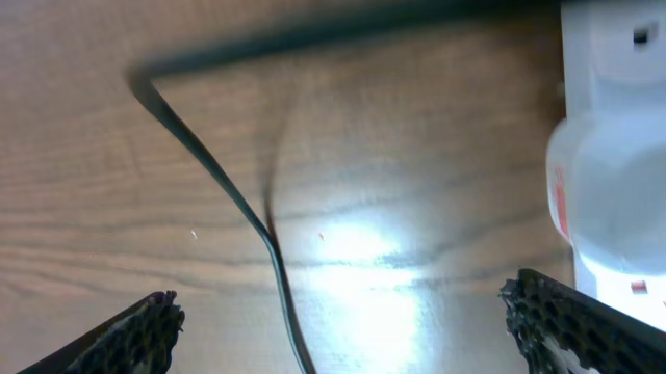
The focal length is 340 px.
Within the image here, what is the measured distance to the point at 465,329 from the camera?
0.582ft

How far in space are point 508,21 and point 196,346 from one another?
0.27m

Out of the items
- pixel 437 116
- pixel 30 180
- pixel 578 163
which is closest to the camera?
pixel 578 163

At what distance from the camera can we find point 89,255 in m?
0.24

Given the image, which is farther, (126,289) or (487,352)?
(126,289)

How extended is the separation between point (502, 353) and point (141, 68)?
0.812 ft

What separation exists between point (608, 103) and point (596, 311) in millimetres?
81

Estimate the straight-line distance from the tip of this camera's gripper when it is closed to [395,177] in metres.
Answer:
0.09

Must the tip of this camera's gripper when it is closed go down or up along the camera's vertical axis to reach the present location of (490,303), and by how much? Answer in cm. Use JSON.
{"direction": "down", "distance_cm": 2.5}

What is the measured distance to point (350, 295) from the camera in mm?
191

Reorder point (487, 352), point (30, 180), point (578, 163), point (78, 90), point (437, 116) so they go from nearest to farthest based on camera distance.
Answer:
1. point (578, 163)
2. point (437, 116)
3. point (487, 352)
4. point (78, 90)
5. point (30, 180)

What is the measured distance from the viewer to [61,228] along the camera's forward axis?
0.797 feet

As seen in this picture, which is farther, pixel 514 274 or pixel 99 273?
pixel 99 273

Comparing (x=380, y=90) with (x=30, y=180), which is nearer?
(x=380, y=90)

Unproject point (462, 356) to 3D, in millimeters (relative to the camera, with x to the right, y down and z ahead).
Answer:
(73, 94, 183)

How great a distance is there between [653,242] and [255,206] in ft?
0.54

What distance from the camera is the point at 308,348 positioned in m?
0.21

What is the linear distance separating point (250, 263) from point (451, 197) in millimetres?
121

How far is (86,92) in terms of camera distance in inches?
7.90

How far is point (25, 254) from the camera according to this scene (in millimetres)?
263

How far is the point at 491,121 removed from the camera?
5.72 inches

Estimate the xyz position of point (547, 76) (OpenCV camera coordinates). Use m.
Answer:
(0.087, -0.044, 0.135)

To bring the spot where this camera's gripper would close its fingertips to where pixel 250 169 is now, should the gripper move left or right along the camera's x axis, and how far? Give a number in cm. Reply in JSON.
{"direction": "left", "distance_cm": 4.3}

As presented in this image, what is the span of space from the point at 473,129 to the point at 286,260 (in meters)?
0.12

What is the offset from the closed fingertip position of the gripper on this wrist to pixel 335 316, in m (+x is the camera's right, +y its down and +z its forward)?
(0.003, 0.042, 0.104)

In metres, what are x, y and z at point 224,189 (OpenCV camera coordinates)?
(-0.060, 0.002, 0.194)

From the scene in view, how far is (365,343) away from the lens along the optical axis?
0.650 ft
